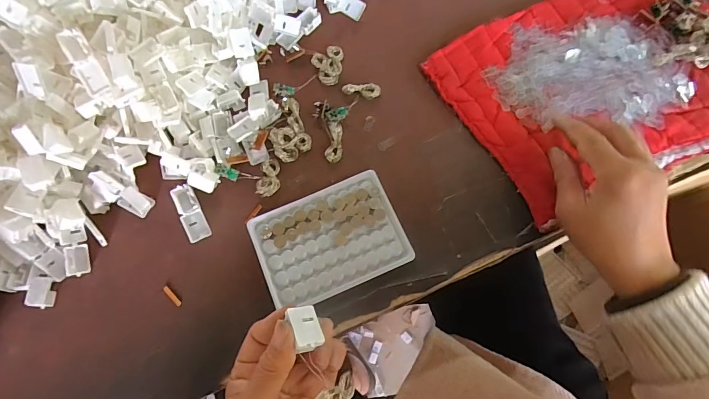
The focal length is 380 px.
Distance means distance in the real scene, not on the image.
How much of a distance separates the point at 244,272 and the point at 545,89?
1.123 feet

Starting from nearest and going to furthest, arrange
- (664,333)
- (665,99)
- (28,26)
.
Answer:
1. (664,333)
2. (28,26)
3. (665,99)

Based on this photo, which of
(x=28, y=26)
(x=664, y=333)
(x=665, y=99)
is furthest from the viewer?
(x=665, y=99)

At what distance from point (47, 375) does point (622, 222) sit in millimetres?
481

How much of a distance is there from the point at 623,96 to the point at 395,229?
0.863 ft

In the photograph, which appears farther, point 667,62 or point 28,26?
point 667,62

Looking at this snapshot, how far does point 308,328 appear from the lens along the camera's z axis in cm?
24.3

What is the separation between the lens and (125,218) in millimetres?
364

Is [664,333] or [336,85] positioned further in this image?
[336,85]

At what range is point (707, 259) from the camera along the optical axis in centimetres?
74.1

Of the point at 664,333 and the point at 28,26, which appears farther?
the point at 28,26

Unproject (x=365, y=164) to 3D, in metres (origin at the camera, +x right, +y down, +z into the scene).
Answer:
(0.011, -0.035, 0.380)

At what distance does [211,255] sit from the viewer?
0.354m

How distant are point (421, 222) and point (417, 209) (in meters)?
0.013

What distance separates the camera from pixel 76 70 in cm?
32.1

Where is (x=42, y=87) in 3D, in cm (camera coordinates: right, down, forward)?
(-25.1, -9.0, 30.9)

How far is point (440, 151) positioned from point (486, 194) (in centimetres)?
6.1

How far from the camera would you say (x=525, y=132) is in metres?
0.376

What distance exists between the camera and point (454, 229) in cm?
35.5

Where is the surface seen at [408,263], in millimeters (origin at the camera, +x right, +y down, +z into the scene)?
(48, 57, 342)

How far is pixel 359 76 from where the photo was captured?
1.339ft

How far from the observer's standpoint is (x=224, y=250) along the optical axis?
0.352 metres

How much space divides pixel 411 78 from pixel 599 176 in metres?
0.203
